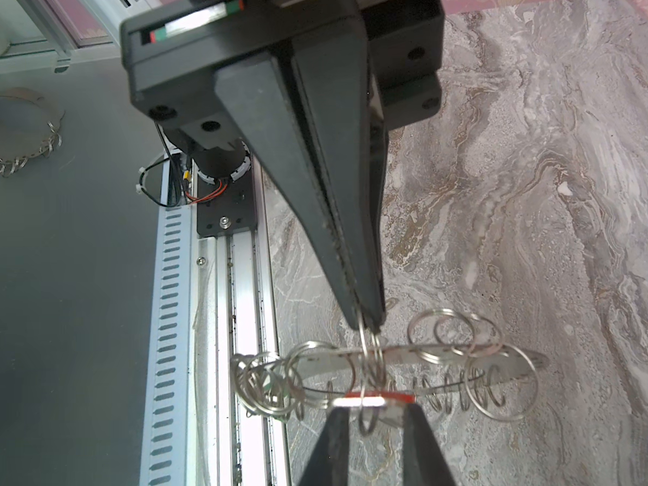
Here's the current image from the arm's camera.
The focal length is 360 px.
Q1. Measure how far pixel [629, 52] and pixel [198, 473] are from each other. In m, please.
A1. Approx. 0.817 m

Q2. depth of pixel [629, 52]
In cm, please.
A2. Approx. 53.5 cm

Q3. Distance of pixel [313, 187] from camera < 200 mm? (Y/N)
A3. Y

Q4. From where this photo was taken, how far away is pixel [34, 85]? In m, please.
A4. Approx. 0.620 m

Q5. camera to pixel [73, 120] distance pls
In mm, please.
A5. Approx. 578 mm

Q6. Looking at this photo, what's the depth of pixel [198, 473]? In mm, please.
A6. Approx. 363 mm

